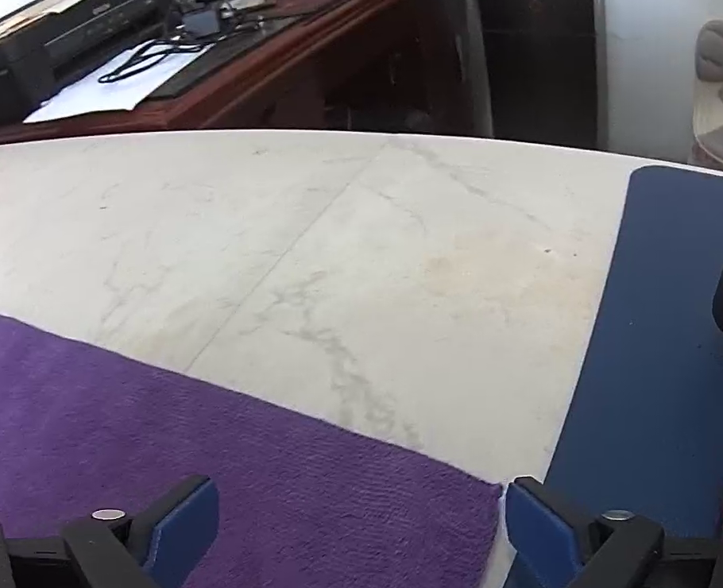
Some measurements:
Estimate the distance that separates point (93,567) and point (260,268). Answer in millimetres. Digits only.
232
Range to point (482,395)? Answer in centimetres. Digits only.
20.9
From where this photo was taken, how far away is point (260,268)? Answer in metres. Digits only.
0.298
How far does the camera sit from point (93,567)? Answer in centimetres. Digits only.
7.2
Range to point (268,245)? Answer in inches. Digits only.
12.3
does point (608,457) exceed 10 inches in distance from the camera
nope
